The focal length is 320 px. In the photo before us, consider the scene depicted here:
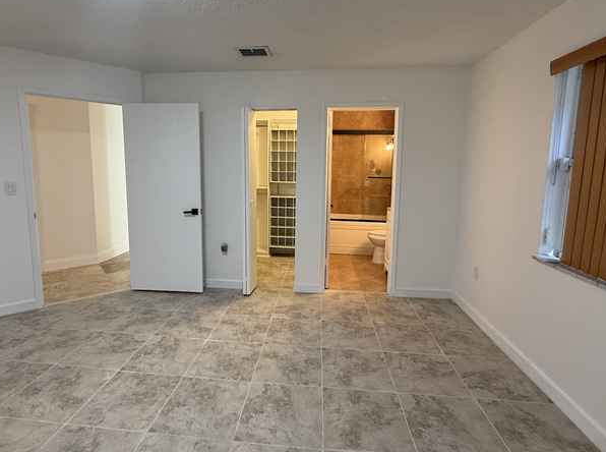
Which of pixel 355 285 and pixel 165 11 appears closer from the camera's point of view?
pixel 165 11

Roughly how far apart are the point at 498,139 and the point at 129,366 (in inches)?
128

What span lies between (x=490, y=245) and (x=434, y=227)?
2.29 feet

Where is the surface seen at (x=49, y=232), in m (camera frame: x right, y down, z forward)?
(-3.29, 0.08, 4.06)

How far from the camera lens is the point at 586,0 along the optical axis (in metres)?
1.77

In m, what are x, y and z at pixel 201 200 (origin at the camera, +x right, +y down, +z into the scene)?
(-1.12, -0.30, 3.50)

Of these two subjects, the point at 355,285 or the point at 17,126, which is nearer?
the point at 17,126

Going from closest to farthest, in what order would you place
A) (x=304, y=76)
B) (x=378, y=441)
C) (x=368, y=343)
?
1. (x=378, y=441)
2. (x=368, y=343)
3. (x=304, y=76)

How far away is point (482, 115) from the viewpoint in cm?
293

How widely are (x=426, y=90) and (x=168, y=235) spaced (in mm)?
3043

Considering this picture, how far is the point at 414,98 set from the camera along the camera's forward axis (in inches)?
127

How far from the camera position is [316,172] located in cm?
341

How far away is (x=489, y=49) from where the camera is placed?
268 centimetres

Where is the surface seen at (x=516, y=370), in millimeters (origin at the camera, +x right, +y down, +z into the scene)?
(1451, 974, 2376)

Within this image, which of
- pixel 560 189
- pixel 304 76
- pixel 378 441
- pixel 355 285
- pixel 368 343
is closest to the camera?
pixel 378 441

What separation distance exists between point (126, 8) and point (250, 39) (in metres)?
0.88

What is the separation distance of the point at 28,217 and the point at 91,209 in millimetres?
1493

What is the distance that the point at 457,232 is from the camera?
11.3 ft

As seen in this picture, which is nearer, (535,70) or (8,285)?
(535,70)

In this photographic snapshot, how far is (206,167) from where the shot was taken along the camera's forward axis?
11.6 feet

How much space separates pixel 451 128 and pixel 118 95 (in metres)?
3.43

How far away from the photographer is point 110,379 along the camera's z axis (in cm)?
210

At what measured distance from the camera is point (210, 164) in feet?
11.5
